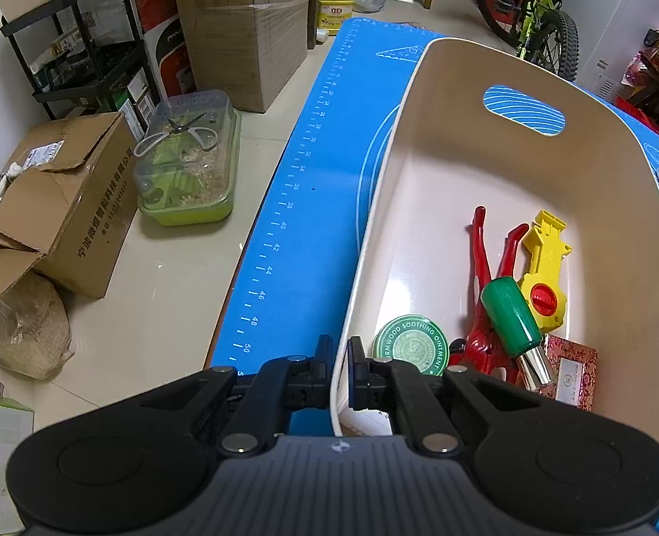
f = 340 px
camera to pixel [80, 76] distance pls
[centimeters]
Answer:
around 60.0cm
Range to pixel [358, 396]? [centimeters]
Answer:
around 10.1cm
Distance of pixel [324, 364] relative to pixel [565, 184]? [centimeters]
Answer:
around 30.5cm
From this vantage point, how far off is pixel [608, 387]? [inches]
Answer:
around 6.9in
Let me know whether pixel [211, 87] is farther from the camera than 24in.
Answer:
yes
